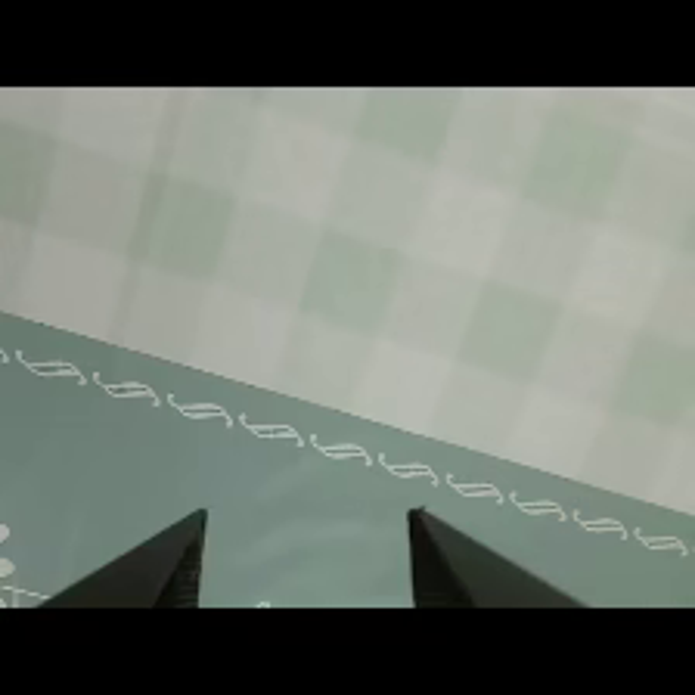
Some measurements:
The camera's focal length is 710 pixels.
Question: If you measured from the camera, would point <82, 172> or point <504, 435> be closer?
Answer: That would be point <82, 172>.

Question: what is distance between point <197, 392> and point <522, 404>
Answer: Looks like 16.1 cm.

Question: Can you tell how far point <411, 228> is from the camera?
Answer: Roughly 32.8 cm.

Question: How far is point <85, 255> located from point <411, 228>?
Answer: 14.9 cm

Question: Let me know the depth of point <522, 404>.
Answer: That's 35.5 cm.

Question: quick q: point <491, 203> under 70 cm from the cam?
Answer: yes

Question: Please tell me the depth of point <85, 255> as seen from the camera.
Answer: Looks like 32.0 cm.

